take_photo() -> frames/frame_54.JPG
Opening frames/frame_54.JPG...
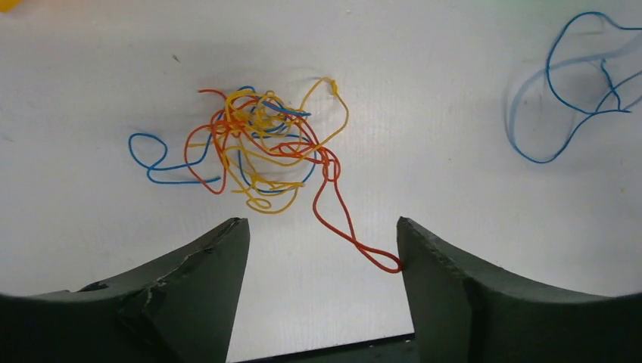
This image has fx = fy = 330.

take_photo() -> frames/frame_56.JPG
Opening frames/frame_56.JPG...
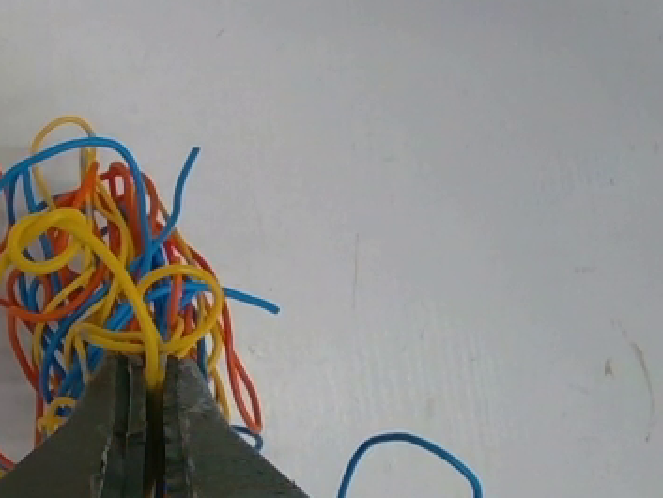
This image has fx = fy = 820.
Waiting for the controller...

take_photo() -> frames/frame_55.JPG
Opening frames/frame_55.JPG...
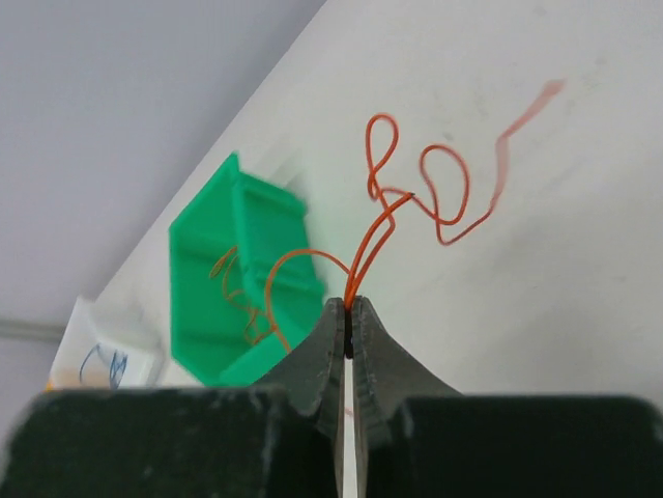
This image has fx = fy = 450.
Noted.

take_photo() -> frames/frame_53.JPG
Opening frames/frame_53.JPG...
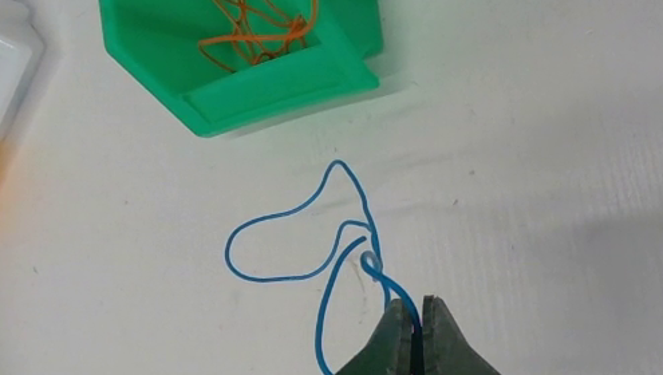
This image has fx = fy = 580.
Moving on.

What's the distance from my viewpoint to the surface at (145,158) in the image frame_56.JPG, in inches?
Around 9.5 in

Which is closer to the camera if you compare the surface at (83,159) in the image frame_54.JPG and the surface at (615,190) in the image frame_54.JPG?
The surface at (83,159) in the image frame_54.JPG

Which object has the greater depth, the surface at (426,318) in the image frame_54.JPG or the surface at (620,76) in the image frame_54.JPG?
The surface at (620,76) in the image frame_54.JPG

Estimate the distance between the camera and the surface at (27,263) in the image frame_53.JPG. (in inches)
Around 20.4 in

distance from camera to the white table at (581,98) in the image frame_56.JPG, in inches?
Around 13.0 in

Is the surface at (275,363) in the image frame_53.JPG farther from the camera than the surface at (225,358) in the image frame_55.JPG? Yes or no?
No

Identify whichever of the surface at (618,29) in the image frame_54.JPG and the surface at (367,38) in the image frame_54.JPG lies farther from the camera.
The surface at (618,29) in the image frame_54.JPG

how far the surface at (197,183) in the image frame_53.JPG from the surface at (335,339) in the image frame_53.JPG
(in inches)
Around 5.5 in

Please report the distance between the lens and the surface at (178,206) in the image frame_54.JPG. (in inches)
Around 10.2 in

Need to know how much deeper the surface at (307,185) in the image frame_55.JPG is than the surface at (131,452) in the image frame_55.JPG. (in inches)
Around 16.4 in

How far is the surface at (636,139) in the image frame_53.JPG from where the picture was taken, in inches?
Around 9.0 in

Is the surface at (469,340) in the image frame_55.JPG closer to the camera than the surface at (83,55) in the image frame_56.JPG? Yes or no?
No

